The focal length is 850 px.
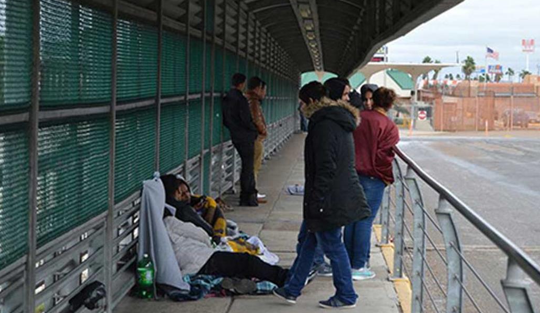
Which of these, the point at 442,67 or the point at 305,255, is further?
the point at 442,67

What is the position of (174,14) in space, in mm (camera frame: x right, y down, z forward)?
(-914, -1359, 8108)

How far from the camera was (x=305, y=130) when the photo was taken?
33.9m

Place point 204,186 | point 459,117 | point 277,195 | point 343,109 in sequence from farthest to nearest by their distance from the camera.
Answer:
1. point 459,117
2. point 277,195
3. point 204,186
4. point 343,109

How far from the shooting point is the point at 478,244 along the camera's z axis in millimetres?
10046

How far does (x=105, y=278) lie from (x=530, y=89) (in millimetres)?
60491

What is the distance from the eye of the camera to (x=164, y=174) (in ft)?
24.4

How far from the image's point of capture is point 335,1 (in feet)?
50.7

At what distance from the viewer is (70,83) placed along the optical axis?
4674 mm

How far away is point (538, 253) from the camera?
955cm

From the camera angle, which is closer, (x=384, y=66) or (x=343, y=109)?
(x=343, y=109)

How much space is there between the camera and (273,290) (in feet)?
21.3

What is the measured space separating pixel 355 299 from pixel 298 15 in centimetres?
1156

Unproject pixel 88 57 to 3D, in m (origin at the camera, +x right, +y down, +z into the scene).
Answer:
(-1.07, -0.59, 5.00)

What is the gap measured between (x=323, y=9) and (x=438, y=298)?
10035 millimetres

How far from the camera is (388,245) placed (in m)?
8.78

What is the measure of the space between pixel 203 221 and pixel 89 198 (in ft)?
7.54

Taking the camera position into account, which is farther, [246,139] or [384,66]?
[384,66]

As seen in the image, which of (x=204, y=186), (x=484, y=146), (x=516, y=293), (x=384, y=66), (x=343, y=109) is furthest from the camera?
(x=384, y=66)

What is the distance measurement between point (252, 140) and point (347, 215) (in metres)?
5.09

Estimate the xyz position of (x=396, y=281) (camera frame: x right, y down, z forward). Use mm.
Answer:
(1068, 1054, 7166)

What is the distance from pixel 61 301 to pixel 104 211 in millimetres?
843

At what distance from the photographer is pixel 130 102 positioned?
609cm
